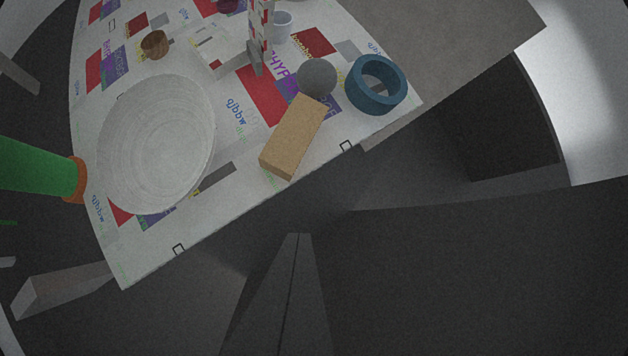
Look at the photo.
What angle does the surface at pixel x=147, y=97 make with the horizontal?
About 66 deg

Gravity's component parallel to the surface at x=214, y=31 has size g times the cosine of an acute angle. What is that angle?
About 90 deg

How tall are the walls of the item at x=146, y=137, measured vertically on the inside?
About 3.1 inches

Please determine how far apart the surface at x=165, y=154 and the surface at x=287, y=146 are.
About 7.9 inches

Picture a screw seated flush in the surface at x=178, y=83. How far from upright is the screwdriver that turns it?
About 76 deg

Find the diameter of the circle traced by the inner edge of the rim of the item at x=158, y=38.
About 2.1 inches

